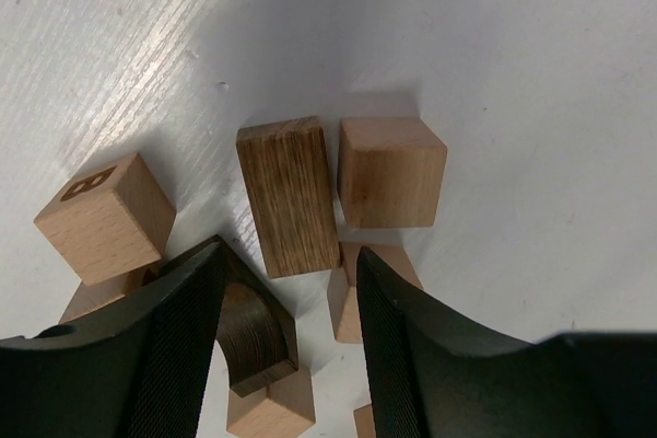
Q: If you extend the line from the plain tan cube at pixel 108,220 through the light brown block at pixel 390,157 beyond the light brown block at pixel 390,157, does it keep heading right or left horizontally?
A: right
Q: If the image were rotated 180 degrees, which side of the plain tan cube at pixel 108,220 would the light brown block at pixel 390,157 be on, right or left?
A: left
